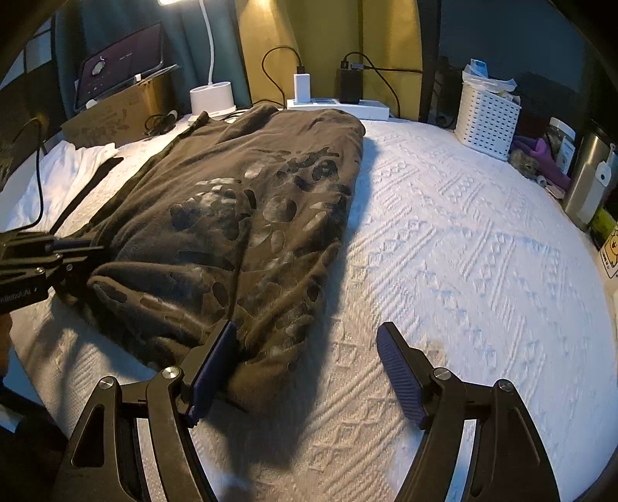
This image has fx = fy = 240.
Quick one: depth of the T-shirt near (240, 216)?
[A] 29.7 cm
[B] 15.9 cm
[B] 15.9 cm
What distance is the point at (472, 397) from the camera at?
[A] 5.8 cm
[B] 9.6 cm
[A] 5.8 cm
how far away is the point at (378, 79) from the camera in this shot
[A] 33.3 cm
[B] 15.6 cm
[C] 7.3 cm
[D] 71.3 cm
[A] 33.3 cm
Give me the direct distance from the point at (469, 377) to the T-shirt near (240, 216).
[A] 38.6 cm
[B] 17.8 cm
[B] 17.8 cm
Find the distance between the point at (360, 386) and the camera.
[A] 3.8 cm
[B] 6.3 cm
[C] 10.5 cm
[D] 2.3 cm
[C] 10.5 cm
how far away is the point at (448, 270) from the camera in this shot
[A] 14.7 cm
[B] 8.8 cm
[A] 14.7 cm
